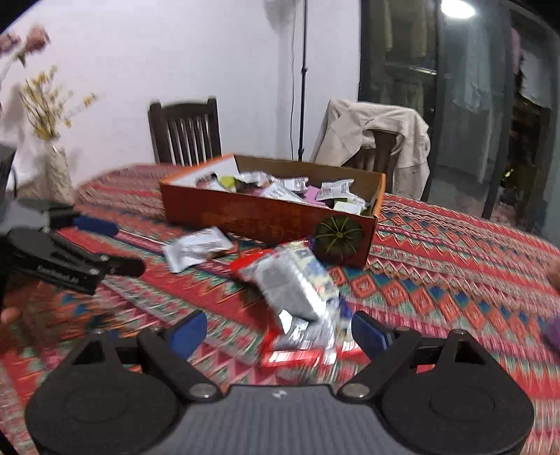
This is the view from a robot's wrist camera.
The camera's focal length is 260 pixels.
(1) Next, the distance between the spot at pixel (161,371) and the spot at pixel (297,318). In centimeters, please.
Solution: roughly 15 cm
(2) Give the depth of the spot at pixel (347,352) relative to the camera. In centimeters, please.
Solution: roughly 20 cm
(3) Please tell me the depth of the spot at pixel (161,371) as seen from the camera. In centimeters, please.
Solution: roughly 6 cm
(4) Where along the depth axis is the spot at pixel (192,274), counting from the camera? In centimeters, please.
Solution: roughly 29 cm
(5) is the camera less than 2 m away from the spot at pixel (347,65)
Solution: yes
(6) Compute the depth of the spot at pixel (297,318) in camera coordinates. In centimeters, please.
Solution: roughly 20 cm
